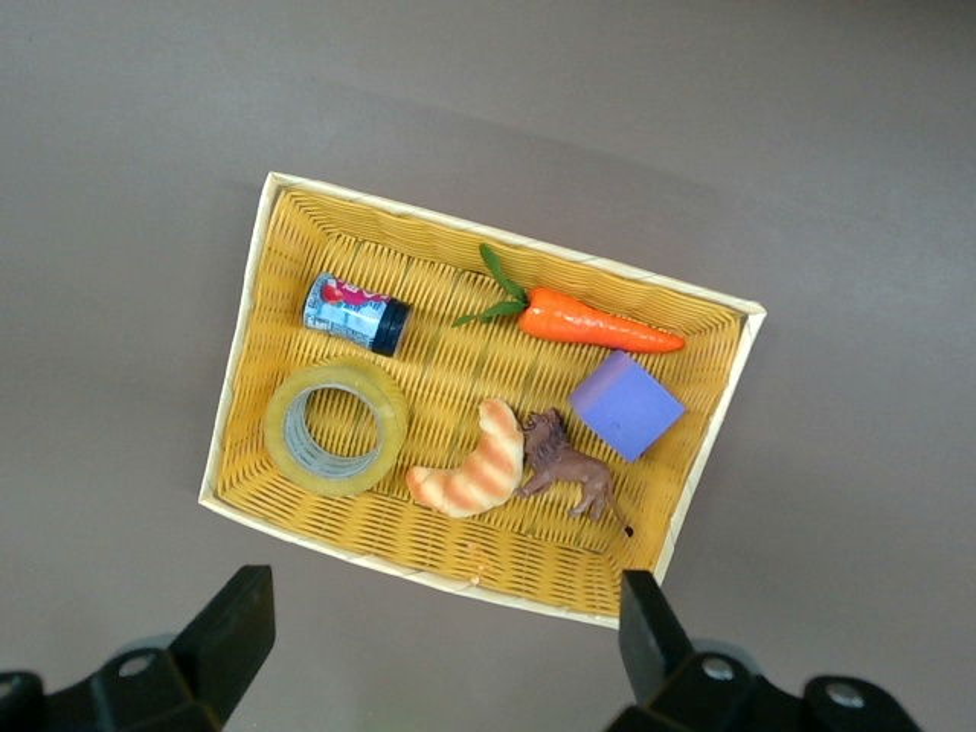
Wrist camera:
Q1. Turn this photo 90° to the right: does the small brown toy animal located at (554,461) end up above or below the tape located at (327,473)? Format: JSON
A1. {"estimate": "below"}

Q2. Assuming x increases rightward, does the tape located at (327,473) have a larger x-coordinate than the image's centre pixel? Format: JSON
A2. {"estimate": "no"}

